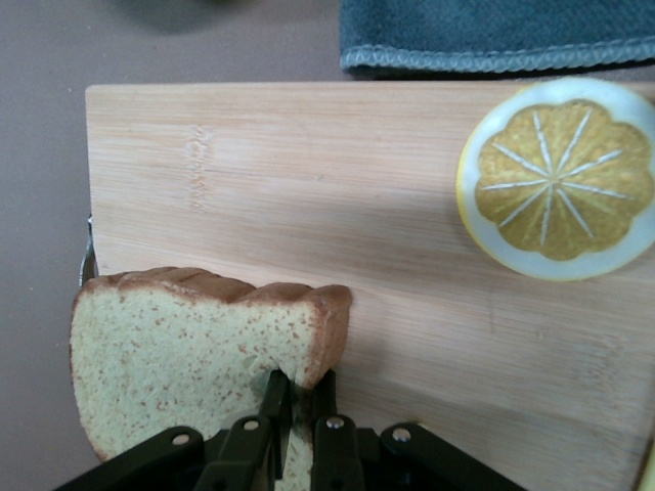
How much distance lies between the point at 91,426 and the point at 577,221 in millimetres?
230

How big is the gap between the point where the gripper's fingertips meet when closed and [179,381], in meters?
0.053

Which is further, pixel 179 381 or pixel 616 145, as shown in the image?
pixel 179 381

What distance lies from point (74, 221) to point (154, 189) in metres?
0.076

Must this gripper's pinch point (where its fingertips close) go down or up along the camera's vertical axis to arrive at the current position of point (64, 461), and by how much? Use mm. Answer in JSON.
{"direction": "down", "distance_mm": 85}

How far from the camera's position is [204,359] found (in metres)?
0.161

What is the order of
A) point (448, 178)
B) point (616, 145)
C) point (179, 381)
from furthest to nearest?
point (179, 381)
point (448, 178)
point (616, 145)

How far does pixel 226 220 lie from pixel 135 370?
81mm

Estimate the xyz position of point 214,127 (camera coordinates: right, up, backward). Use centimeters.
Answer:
(-4.8, 5.0, -16.3)

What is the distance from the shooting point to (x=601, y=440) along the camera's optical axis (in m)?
0.126

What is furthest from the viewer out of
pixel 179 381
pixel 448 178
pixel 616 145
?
pixel 179 381

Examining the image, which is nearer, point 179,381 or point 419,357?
point 419,357

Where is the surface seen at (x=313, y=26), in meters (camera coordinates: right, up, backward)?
(-0.006, 0.085, -0.152)

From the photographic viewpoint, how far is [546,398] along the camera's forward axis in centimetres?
13.0

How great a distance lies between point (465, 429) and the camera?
143 millimetres

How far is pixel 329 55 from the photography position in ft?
0.497

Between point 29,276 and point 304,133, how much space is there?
0.214 metres

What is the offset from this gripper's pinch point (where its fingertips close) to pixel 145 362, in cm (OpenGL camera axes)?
(-7.0, 0.9, -1.0)

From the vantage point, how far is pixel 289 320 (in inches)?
5.60

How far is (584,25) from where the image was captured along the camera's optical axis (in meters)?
0.116

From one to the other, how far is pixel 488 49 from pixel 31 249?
27.0cm

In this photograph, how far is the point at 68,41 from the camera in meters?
0.202

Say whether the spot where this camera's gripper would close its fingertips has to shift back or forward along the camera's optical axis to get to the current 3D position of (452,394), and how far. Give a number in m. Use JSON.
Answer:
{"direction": "back", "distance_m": 0.022}

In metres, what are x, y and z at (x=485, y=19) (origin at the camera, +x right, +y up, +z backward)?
(0.050, 0.073, -0.126)

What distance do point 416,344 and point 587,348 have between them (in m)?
0.054

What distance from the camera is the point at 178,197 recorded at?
0.580 feet
